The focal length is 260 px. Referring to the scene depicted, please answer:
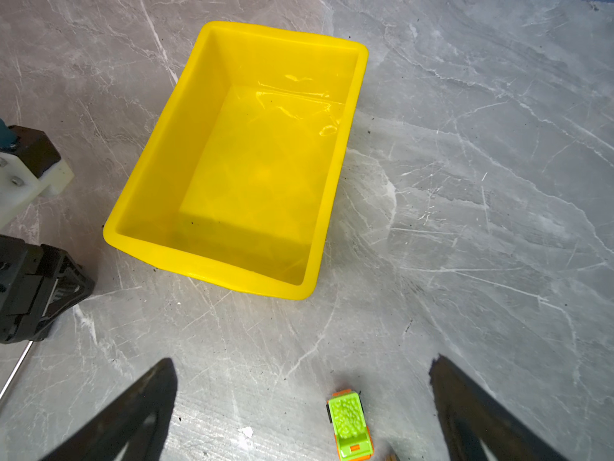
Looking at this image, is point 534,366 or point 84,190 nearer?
point 534,366

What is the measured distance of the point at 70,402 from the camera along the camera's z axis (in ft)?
0.800

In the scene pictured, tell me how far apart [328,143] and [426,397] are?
0.260m

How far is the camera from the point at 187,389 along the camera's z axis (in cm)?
24.3

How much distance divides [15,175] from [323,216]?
9.30 inches

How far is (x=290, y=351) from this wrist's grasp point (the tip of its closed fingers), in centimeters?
16.5

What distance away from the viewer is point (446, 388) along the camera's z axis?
0.283 ft

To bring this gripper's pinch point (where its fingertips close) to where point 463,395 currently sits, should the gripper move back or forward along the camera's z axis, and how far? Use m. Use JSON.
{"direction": "back", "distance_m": 0.018}

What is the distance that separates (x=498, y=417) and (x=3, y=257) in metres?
0.298

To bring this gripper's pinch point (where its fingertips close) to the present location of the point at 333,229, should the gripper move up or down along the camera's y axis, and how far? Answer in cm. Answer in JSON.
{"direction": "up", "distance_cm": 5.0}

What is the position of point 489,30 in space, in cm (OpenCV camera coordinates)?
(25.4, -25.9, 35.6)

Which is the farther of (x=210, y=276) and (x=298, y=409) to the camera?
(x=298, y=409)

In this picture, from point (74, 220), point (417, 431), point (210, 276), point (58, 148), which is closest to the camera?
point (210, 276)

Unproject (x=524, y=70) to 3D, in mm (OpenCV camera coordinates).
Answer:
(282, -194, 333)

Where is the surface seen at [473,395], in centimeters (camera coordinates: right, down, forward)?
(4.7, 4.4, 7.4)

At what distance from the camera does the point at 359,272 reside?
267 millimetres

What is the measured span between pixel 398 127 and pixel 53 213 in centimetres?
42.4

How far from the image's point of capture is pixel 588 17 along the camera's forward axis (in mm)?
354

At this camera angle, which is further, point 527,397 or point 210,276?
point 527,397

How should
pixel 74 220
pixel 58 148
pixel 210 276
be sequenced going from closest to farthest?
pixel 210 276, pixel 74 220, pixel 58 148

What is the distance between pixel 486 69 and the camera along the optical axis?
0.337 meters

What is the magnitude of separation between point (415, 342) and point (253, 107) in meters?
0.309

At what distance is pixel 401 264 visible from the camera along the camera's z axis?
26.8 cm

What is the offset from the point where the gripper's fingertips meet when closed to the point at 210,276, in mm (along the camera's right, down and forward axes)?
(-74, -17, 101)

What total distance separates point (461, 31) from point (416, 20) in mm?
63

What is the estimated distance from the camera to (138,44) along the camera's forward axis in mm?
377

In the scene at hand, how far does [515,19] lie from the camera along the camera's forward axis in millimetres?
359
